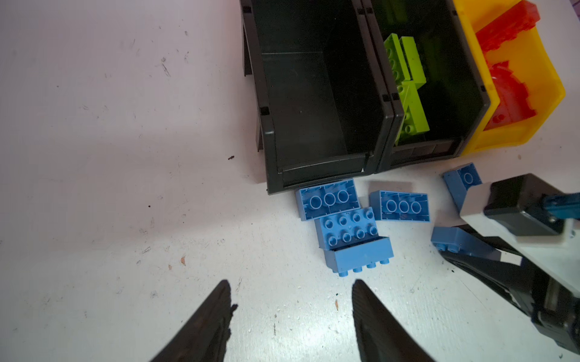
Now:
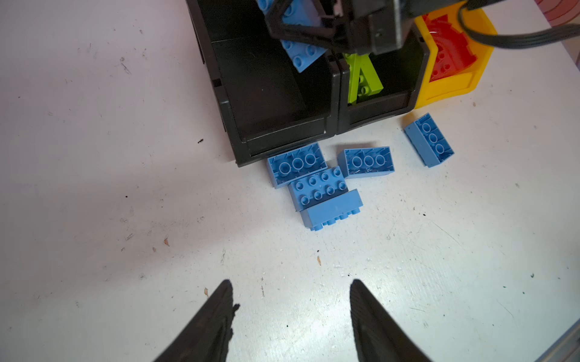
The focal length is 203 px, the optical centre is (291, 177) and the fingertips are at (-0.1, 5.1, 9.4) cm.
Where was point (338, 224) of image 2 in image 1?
[363, 271]
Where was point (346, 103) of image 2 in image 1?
[392, 145]
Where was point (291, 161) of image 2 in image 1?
[323, 195]
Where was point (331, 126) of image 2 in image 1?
[371, 165]
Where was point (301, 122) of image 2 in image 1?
[342, 158]
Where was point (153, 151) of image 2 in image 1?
[182, 162]
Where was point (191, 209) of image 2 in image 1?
[213, 229]
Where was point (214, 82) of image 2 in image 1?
[261, 109]
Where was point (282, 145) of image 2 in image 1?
[317, 178]
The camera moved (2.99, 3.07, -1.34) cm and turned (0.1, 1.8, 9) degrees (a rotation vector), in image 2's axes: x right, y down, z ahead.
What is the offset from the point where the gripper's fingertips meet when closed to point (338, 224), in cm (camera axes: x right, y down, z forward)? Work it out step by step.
Match in image 1: (363, 271)
Lens distortion: small, but non-square pixels can throw off triangulation
Depth ≈ 24.8 cm
Right of the camera ≈ 5.7 cm
Down from the camera ≈ 5.4 cm
Offset = (right, down, depth) − fingertips = (5.7, 5.4, 24.8) − (-0.1, 5.1, 9.4) = (5.8, 0.3, 15.4) cm
If I closed now, would that point be between the fingertips? no
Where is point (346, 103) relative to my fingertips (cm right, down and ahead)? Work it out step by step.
Match in image 1: (392, 145)
Lens distortion: small
Without the rotation = (392, 145) rotated by (-0.1, -1.8, -9) degrees = (378, 131)
Disparity in x = 378 − 346 = 32 px
Pixels from centre = 378 − 291 = 87 px
Depth = (focal length × move right − pixels from centre × move ahead) ÷ disparity = (203 × 2.99 − 87 × (-1.34)) ÷ 32 = (606.97 − (-116.58)) ÷ 32 = 723.55 ÷ 32 = 22.6 cm
Right of the camera ≈ 6.1 cm
Down from the camera ≈ -7.7 cm
Offset = (right, down, depth) − fingertips = (6.1, -7.7, 22.6) − (-0.1, 5.1, 9.4) = (6.2, -12.8, 13.2) cm
If I closed now, would that point be between the fingertips? no
